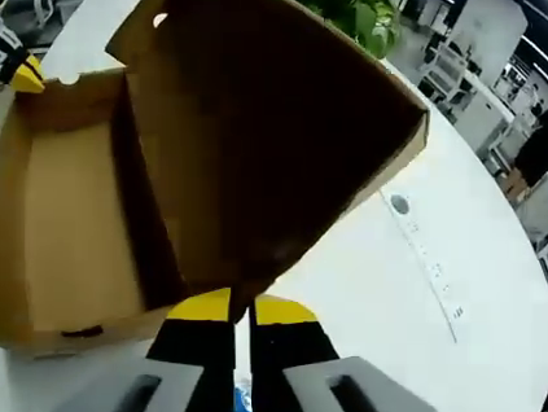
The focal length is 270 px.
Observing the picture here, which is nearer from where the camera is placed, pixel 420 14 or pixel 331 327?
pixel 331 327

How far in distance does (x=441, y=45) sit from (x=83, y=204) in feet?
11.732

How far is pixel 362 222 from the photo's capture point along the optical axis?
1.247ft

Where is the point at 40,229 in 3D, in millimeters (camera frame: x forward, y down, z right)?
(211, 35, -243)

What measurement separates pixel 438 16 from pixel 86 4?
625.9 cm

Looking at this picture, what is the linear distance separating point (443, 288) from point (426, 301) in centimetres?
5.3

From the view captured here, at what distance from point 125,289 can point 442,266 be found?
448mm

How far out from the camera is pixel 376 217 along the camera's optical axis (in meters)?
0.396

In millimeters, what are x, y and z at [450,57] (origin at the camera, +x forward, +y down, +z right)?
(2328, -1597, 2113)

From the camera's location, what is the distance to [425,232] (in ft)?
1.363

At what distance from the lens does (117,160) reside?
0.292 meters

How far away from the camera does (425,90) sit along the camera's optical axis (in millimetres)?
2776

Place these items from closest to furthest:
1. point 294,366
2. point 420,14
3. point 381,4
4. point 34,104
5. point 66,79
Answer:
point 294,366
point 34,104
point 66,79
point 381,4
point 420,14

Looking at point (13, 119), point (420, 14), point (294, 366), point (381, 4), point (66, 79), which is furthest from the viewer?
point (420, 14)

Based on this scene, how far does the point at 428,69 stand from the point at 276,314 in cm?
356.4

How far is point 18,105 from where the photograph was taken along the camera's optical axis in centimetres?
20.3

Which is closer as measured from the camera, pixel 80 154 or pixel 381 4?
pixel 80 154

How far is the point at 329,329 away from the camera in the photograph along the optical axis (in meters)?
0.273

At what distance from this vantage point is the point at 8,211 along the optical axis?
0.575ft

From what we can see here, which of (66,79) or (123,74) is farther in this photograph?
(66,79)

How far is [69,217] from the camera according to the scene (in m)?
0.233

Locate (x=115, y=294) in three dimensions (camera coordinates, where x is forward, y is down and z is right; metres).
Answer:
(0.214, 0.087, -0.143)

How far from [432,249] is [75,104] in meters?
0.569
